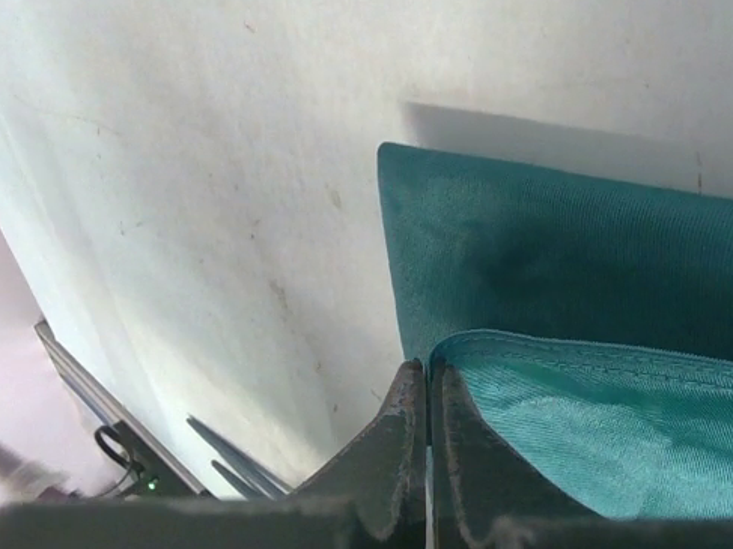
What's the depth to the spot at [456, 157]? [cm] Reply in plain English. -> Somewhere near 14.0 cm.
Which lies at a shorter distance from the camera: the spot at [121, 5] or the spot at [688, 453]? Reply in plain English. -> Going with the spot at [688, 453].
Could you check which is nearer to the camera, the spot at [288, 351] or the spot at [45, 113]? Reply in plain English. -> It's the spot at [288, 351].
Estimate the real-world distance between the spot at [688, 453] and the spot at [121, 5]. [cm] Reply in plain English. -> Estimated: 23.3 cm.
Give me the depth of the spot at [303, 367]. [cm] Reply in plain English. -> Maybe 27.1 cm.
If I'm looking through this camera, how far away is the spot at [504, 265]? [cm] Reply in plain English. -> Close to 14.0 cm.
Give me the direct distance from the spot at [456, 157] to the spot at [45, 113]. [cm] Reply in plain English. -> I get 30.6 cm.
